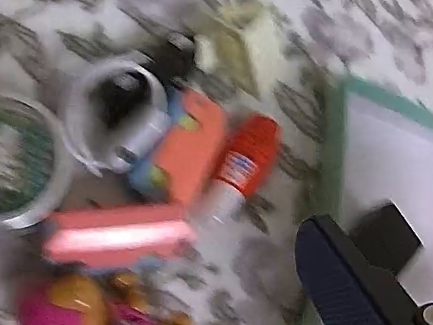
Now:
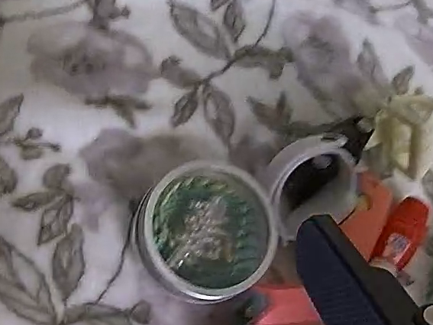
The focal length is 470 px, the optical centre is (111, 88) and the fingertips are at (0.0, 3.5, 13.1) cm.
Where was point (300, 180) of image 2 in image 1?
[102, 103]
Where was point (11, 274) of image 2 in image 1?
out of view
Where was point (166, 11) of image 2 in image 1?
out of view
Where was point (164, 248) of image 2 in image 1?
out of view
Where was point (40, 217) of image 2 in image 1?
out of view
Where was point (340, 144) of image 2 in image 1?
[139, 63]
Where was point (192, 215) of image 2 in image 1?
out of view
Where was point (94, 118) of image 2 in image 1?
out of view
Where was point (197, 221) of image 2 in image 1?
out of view
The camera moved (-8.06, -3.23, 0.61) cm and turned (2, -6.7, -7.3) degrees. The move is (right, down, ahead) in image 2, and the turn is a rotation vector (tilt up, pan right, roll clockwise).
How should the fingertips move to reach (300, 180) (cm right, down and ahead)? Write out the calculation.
Match in image 1: (102, 103)
Lens distortion: too large to triangulate
Depth ≈ 24.6 cm
Right of the camera ≈ 10.7 cm
Down from the camera ≈ 5.2 cm
From the fingertips = (right, down, depth) − fingertips = (10.7, 5.2, 24.6) − (0.0, 3.5, 13.1) = (10.7, 1.7, 11.5) cm
Between the fingers? no
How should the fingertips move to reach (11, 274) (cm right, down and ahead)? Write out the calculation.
Match in image 1: out of view, so can't triangulate
Depth ≈ 21.6 cm
Right of the camera ≈ -4.9 cm
Down from the camera ≈ 9.2 cm
From the fingertips = (right, down, depth) − fingertips = (-4.9, 9.2, 21.6) − (0.0, 3.5, 13.1) = (-4.9, 5.7, 8.5) cm
Between the fingers? no
